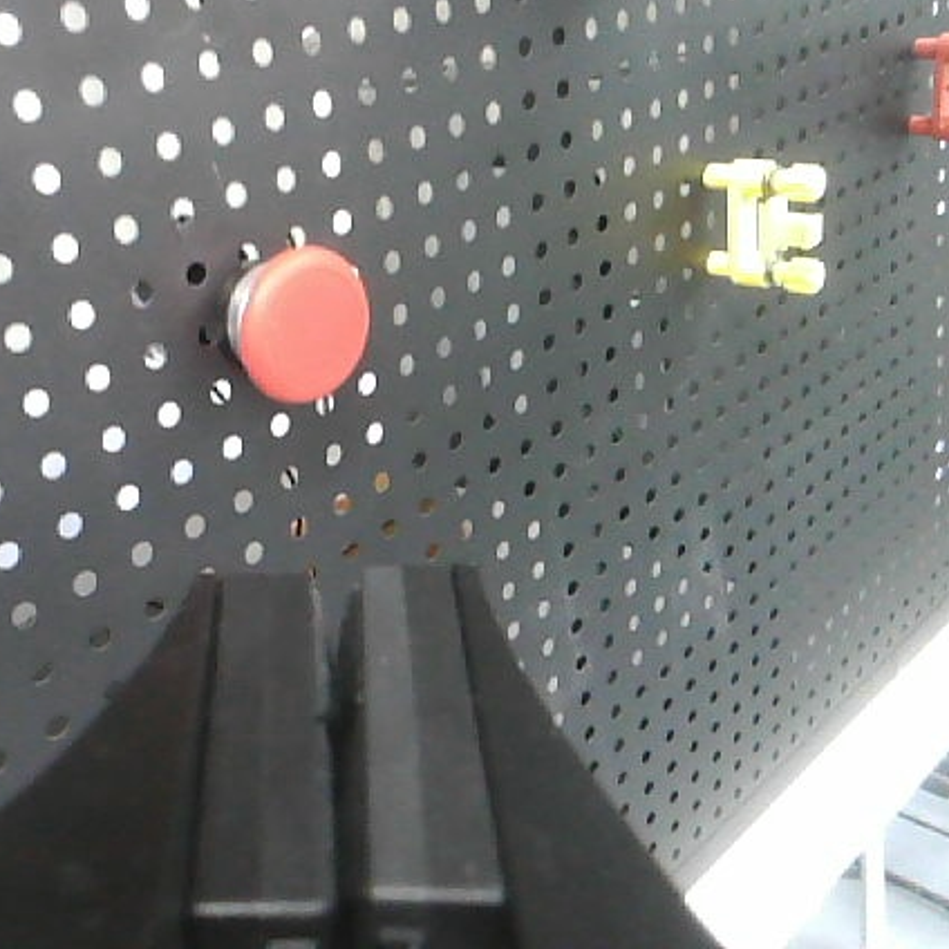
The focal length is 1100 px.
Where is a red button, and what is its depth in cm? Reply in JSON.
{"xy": [301, 305], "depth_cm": 26.8}
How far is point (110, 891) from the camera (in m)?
0.066
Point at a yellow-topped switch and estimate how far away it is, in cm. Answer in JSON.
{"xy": [768, 233], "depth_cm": 38.0}
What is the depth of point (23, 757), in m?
0.266
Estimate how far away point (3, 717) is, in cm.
26.1
